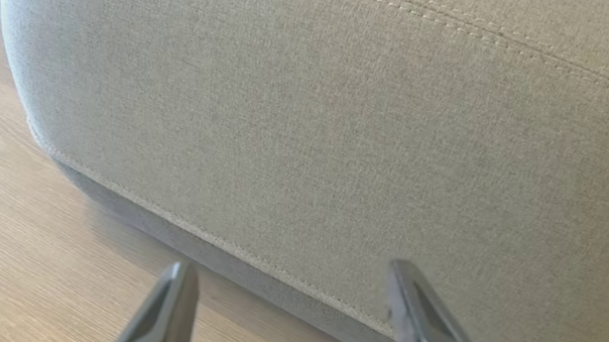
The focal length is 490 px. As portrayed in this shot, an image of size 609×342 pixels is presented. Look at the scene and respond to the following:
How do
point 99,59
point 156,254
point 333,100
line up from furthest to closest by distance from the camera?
1. point 156,254
2. point 99,59
3. point 333,100

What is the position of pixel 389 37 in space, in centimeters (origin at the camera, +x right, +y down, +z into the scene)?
(4.5, -7.2, 27.1)

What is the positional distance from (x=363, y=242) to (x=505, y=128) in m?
0.117

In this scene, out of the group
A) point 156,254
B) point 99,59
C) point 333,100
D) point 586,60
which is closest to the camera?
point 586,60

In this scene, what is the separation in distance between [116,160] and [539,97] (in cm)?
32.4

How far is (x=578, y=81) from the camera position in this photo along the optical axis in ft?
0.800

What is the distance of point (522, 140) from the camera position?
0.253 m

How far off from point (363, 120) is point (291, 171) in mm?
66

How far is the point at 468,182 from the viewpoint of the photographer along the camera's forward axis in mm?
271

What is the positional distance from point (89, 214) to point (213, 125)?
12.04 inches

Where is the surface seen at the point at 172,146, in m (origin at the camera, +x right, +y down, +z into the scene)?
(-0.100, -0.018, 0.370)

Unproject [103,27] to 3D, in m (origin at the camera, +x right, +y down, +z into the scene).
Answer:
(-0.140, -0.099, 0.348)

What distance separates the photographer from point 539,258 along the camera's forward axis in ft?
0.888

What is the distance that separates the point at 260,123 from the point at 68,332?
0.291 metres

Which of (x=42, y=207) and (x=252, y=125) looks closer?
(x=252, y=125)

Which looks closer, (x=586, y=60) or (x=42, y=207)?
(x=586, y=60)

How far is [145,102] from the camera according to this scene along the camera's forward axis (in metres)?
0.362

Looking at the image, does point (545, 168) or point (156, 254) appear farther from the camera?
point (156, 254)

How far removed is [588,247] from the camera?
0.258 m

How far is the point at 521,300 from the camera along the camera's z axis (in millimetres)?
289

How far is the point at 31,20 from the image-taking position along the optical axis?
1.242 ft

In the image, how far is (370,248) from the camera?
324 mm

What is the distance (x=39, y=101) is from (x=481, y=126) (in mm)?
363
